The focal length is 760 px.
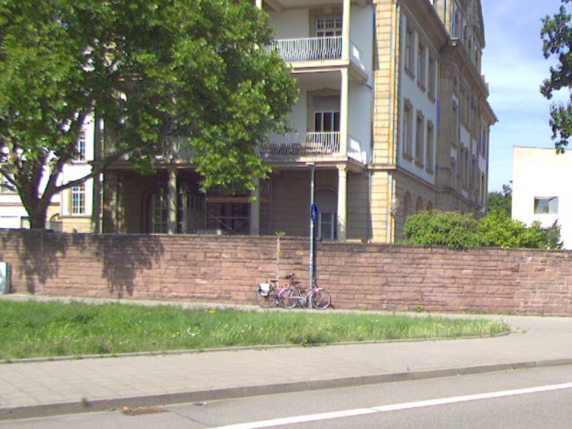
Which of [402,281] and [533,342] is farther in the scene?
[402,281]

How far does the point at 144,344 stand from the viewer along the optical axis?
41.9 feet

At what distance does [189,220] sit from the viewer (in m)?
39.2

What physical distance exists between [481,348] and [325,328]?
330 cm

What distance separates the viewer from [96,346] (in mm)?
11896

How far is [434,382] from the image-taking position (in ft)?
35.7

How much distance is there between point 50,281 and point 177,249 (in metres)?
5.28

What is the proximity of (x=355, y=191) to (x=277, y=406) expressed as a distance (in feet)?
96.7

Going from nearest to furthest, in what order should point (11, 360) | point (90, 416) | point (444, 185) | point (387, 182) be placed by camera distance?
point (90, 416) < point (11, 360) < point (387, 182) < point (444, 185)

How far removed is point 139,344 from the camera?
41.8ft

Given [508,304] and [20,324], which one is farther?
[508,304]

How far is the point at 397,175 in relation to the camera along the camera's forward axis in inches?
1482

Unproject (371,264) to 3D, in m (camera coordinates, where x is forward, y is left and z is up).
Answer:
(24.97, -2.87, -1.59)

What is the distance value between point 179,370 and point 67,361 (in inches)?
68.8

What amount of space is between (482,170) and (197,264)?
154ft

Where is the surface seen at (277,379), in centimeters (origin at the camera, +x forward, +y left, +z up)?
(1016, 11, -215)

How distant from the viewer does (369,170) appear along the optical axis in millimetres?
37551

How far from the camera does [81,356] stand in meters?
11.6

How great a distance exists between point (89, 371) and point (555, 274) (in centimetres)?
1873

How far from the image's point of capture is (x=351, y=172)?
125 ft

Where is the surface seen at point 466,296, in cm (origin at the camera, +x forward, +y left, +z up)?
(2472, -608, -262)

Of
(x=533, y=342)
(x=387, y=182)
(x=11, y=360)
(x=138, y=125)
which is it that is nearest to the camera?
(x=11, y=360)

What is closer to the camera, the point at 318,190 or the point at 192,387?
the point at 192,387
